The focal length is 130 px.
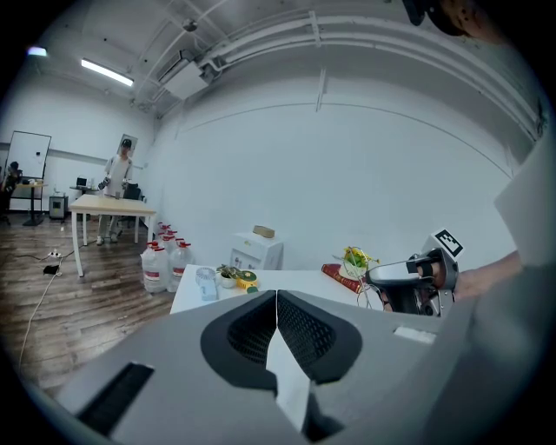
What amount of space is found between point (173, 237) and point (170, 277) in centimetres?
47.1

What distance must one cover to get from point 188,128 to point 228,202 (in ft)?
6.42

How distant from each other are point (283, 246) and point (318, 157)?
2.591 feet

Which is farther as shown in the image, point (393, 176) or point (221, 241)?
point (221, 241)

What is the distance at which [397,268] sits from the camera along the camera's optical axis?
0.15m

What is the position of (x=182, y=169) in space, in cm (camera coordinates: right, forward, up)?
(-155.8, 176.8, 89.1)

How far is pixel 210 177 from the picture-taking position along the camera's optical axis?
146.5 cm

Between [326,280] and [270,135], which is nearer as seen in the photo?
[326,280]

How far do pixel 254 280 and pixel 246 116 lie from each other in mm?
1745

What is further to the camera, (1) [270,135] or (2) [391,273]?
(1) [270,135]

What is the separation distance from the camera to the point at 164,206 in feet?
6.50

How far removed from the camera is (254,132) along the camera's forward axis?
1.23m

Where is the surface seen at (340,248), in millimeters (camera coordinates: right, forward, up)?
(458, 923, -182)

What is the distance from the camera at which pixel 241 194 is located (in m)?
1.27

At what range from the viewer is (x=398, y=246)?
762 mm

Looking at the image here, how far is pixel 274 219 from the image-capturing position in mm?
1122

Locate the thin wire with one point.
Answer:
(365, 292)

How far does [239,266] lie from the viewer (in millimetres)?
885
